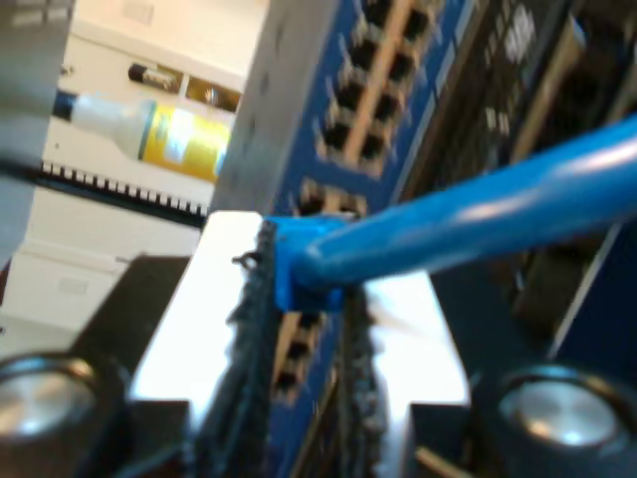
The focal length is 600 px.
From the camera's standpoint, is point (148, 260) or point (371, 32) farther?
point (371, 32)

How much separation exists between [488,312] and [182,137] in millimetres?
825

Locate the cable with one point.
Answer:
[478, 214]

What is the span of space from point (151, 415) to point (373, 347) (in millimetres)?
26

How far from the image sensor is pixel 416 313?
79mm

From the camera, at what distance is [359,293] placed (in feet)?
0.272

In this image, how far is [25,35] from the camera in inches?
18.51

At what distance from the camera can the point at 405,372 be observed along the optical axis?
0.223 ft

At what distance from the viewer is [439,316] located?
7.9 cm

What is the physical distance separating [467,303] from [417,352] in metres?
0.014

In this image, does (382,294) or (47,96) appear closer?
(382,294)

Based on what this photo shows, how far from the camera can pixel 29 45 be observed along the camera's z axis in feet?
1.601

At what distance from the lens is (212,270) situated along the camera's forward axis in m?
0.088

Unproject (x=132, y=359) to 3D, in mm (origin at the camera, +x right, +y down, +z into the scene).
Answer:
(-22, 14, 69)

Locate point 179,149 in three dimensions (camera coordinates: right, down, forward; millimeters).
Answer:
(-207, -124, 862)

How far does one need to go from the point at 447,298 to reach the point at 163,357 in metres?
0.038

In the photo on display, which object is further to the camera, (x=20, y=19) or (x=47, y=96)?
(x=47, y=96)

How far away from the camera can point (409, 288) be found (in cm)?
8.4
